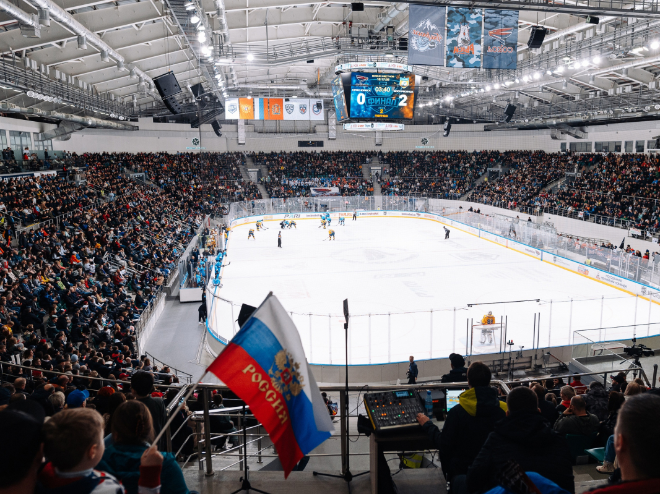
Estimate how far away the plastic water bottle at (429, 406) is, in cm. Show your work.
Endpoints: (428, 389), (430, 418)
Real span ≈ 27.7 cm
Span in the image = sqrt((430 - 428)^2 + (418 - 389)^2) = 29 px
Focal length ≈ 490 px
Depth = focal length * real span / span in the image = 490 * 27.7 / 29 = 468.0 cm
